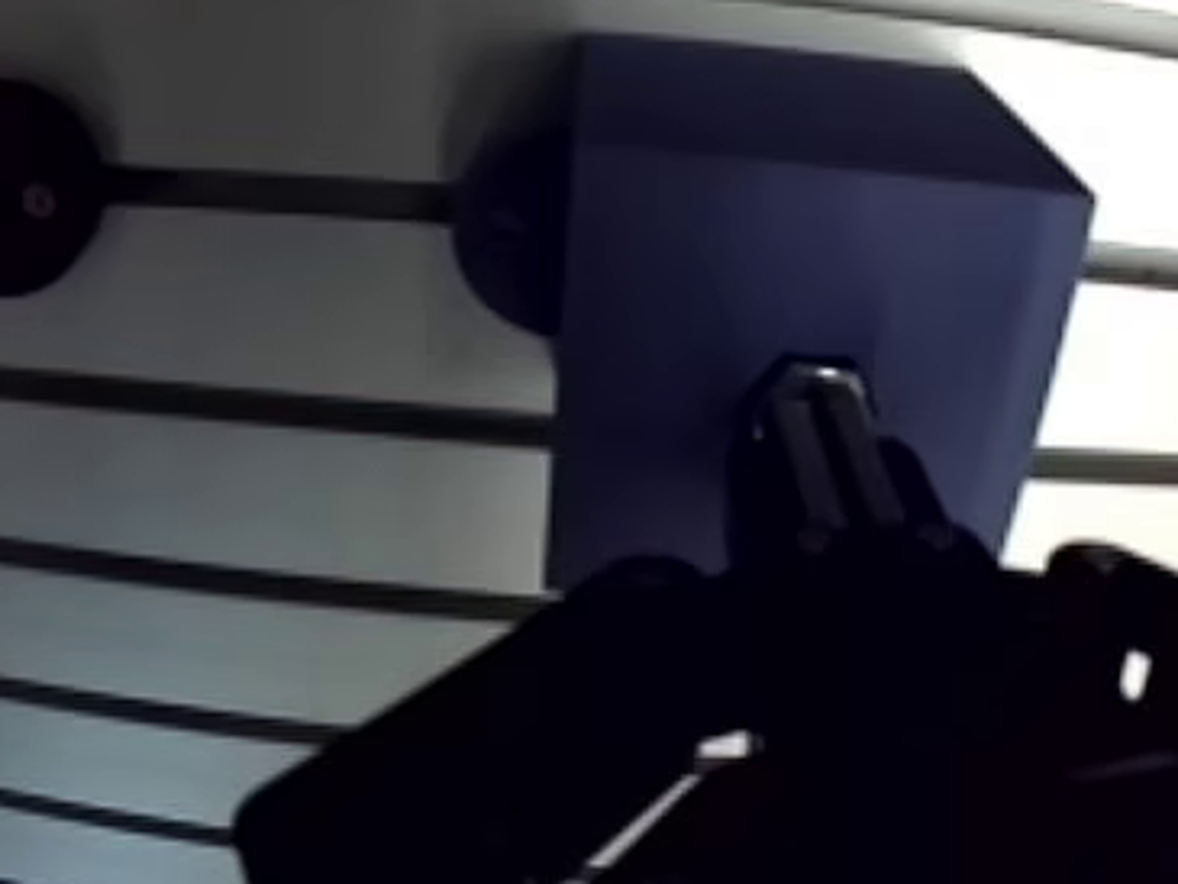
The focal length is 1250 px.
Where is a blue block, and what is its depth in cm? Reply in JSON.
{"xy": [827, 211], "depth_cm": 16.6}
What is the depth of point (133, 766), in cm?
31.7
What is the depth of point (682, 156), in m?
0.163
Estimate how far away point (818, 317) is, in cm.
17.3
